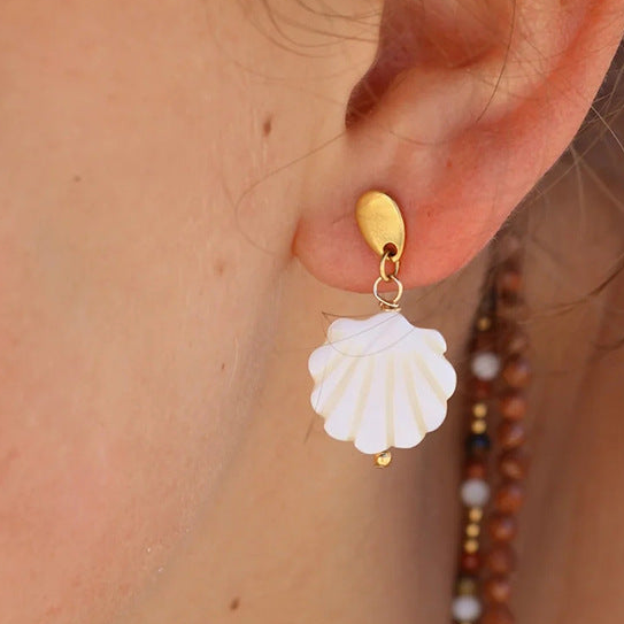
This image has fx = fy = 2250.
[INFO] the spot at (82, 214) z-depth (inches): 9
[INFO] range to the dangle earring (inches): 10
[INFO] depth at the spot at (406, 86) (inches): 10
